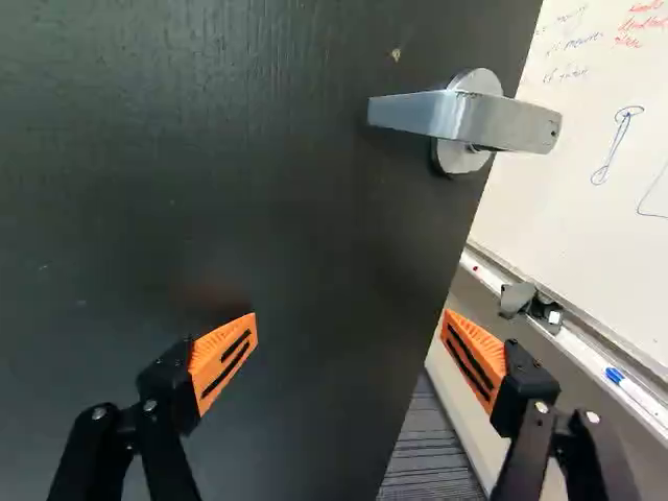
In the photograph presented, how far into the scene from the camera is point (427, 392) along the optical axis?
1.130m

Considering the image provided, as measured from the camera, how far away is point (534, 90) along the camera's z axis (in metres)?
0.649

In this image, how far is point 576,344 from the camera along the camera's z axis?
0.489 metres

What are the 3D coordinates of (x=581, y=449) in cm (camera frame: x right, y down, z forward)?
(9.5, 7.4, 9.3)

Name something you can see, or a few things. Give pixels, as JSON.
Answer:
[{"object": "silver lever handle", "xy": [458, 114]}]

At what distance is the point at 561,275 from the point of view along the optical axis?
0.563m

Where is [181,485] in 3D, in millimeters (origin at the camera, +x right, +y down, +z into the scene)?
(-51, 71, 76)

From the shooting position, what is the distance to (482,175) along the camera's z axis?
9.77 inches

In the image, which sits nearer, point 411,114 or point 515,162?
point 411,114

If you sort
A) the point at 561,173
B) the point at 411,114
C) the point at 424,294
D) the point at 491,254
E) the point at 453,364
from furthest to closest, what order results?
the point at 453,364 > the point at 491,254 > the point at 561,173 > the point at 424,294 > the point at 411,114

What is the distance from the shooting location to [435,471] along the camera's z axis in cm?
84.0

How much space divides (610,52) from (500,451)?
3.531ft

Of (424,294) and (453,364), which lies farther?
(453,364)

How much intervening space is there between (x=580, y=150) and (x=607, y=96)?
0.343ft

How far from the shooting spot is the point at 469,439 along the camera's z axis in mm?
896

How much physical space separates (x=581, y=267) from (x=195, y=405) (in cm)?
70.6

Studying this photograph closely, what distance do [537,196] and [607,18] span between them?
1.223 ft

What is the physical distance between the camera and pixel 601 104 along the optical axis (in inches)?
19.13
